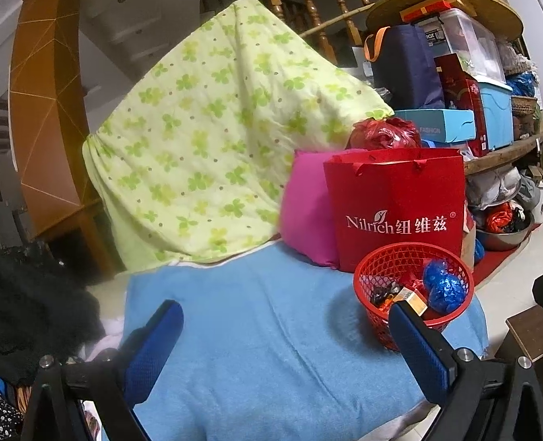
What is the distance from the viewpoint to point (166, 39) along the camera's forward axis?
2967mm

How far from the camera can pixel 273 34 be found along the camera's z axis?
104.6 cm

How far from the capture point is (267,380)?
42.8cm

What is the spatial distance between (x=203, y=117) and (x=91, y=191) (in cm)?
73.4

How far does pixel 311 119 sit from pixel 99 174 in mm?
1101

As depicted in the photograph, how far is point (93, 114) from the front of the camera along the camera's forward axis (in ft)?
10.56

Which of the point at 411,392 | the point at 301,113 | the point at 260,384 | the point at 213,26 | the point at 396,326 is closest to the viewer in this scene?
the point at 396,326

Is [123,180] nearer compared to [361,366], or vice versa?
[361,366]

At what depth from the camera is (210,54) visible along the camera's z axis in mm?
1131

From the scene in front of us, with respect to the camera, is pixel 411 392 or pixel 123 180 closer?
pixel 411 392

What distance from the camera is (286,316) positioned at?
1.995 ft

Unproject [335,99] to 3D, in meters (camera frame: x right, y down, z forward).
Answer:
(0.238, -0.462, 0.830)

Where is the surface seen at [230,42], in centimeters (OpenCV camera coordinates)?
(-24.6, -102.6, 113.8)

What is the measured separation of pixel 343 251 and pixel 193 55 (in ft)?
4.24

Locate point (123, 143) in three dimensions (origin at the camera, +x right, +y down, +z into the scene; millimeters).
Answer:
(-805, -425, 1115)

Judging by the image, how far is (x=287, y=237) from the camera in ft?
3.08

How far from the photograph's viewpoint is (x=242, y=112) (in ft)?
4.01

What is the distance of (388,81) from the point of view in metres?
0.78

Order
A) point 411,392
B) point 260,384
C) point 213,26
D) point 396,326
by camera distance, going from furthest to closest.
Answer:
point 213,26, point 260,384, point 411,392, point 396,326

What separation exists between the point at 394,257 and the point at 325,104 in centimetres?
63.4

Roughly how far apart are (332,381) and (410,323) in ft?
1.32

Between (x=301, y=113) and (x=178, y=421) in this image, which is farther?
(x=301, y=113)

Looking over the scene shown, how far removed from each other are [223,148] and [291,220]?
61.7 centimetres
